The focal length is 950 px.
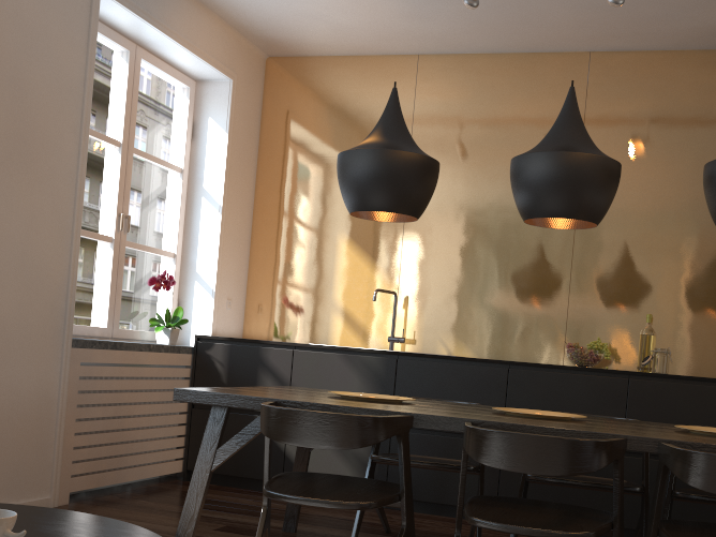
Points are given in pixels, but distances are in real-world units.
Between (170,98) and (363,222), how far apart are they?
50.4 metres

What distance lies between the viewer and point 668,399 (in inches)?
189

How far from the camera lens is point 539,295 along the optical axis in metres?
5.77

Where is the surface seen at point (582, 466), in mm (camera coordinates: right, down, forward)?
(646, 569, 2677)

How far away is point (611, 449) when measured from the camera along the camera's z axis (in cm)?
275

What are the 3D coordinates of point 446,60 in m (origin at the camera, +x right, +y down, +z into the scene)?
(0.56, -1.30, 6.13)

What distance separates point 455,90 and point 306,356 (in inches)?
77.2

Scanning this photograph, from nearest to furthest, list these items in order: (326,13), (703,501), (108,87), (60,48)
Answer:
(703,501) < (60,48) < (326,13) < (108,87)

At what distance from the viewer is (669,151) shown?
563cm

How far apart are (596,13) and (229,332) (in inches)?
115

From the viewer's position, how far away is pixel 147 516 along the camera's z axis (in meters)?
4.44

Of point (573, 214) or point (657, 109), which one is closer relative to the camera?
point (573, 214)

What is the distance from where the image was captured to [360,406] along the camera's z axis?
320 cm

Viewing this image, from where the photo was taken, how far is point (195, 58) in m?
5.67

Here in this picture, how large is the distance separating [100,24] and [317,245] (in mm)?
1934

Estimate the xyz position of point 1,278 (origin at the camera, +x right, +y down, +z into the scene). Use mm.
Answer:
(-1531, 44, 4107)

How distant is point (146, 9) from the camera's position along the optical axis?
5122 mm

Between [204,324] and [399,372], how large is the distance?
139 cm

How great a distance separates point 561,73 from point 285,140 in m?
1.83

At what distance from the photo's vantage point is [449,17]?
5503 millimetres

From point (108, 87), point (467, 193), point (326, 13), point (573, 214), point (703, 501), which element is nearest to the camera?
point (573, 214)

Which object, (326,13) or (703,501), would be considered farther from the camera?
(326,13)

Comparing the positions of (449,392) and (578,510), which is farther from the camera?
(449,392)
